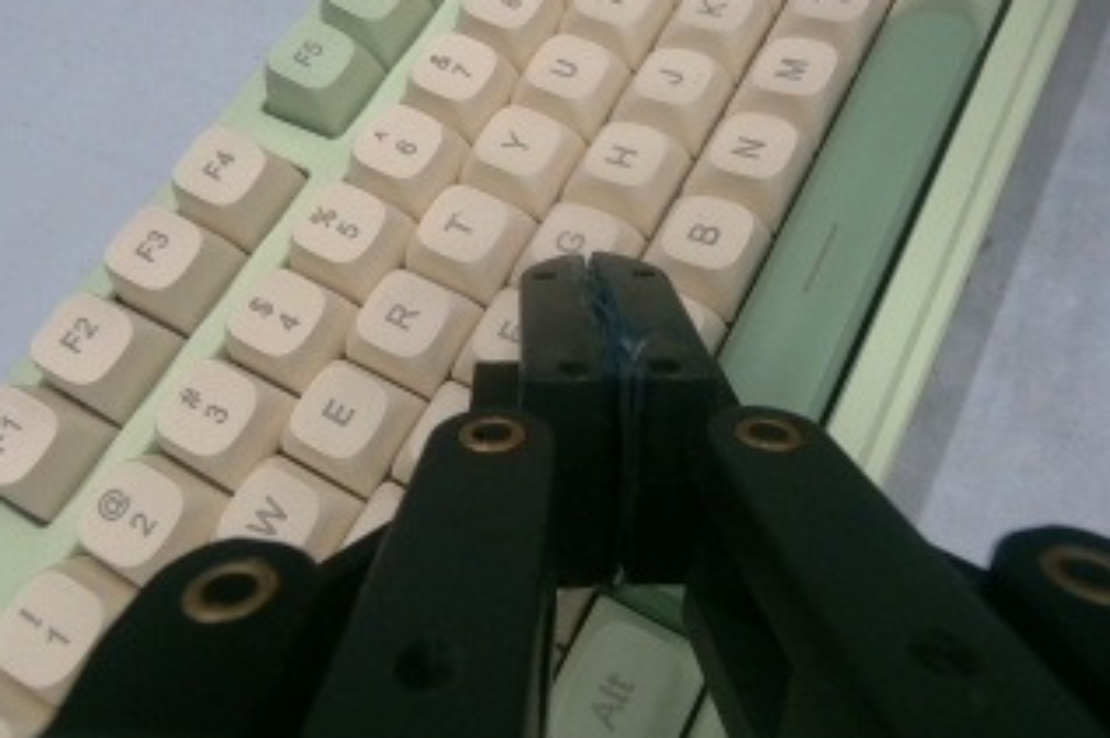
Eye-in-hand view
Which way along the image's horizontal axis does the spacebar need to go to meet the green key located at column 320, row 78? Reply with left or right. left
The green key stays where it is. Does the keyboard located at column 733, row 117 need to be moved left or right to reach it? left
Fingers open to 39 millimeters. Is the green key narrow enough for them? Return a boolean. true
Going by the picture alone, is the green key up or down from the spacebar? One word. up
